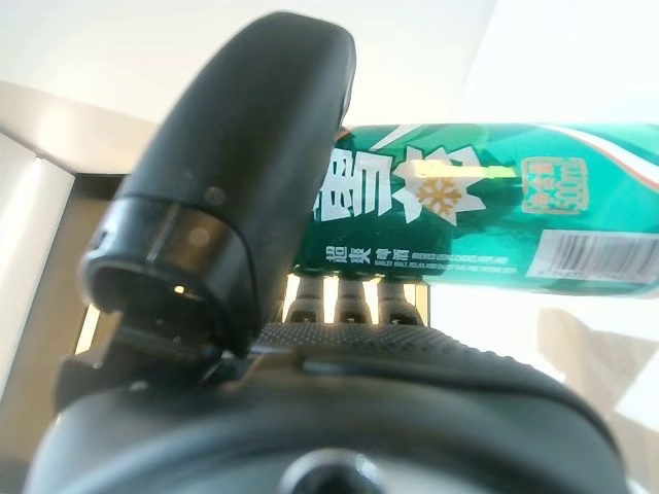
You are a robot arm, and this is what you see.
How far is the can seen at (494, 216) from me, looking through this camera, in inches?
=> Approx. 3.5 in.
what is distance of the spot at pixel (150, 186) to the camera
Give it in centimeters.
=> Approx. 5.2 cm.
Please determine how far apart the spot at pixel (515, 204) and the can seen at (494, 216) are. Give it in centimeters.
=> Approx. 0.7 cm.
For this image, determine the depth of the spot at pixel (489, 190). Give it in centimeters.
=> Approx. 8.9 cm.
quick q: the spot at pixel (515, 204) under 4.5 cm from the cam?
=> No.
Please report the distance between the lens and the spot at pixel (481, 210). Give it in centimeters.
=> Approx. 8.9 cm.
